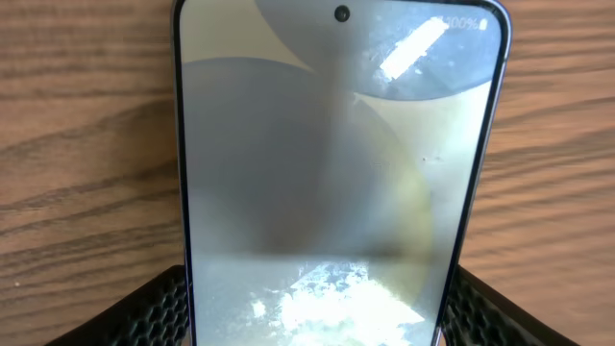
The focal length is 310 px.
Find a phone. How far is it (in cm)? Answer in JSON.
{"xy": [336, 91], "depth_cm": 7.1}
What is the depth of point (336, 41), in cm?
6.7
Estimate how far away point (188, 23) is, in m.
0.066
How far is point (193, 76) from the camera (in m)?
0.070
